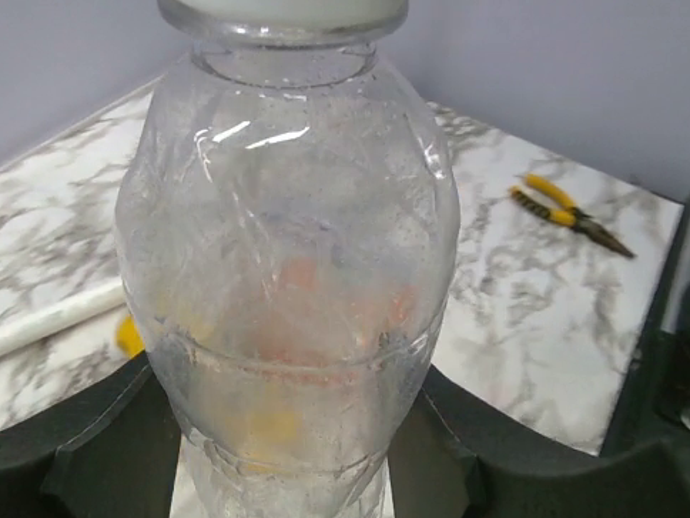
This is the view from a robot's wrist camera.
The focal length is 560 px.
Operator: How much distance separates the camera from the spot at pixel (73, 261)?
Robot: In camera coordinates, the spot at pixel (73, 261) has a depth of 56.8 cm.
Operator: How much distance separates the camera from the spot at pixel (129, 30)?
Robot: In camera coordinates, the spot at pixel (129, 30) has a depth of 75.3 cm.
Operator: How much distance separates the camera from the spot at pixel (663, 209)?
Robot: In camera coordinates, the spot at pixel (663, 209) has a depth of 74.9 cm.
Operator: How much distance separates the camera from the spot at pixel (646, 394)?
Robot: In camera coordinates, the spot at pixel (646, 394) has a depth of 54.3 cm.
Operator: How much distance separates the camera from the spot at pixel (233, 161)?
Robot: In camera coordinates, the spot at pixel (233, 161) has a depth of 8.9 cm.
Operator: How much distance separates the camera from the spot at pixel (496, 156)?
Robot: In camera coordinates, the spot at pixel (496, 156) has a depth of 78.5 cm.
